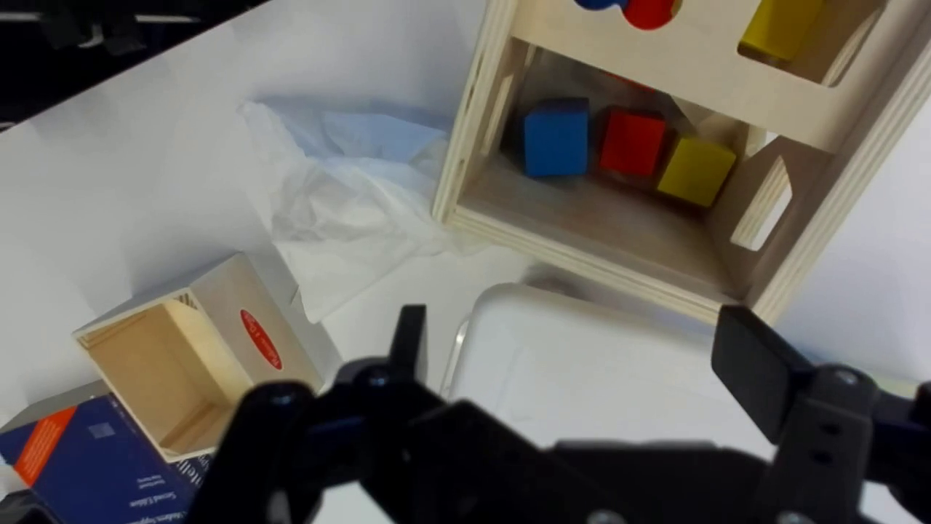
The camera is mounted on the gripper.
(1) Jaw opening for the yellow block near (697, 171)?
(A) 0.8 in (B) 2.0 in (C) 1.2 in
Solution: C
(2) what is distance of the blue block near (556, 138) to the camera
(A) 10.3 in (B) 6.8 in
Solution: A
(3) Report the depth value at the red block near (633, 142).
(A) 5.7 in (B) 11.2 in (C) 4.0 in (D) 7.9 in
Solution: B
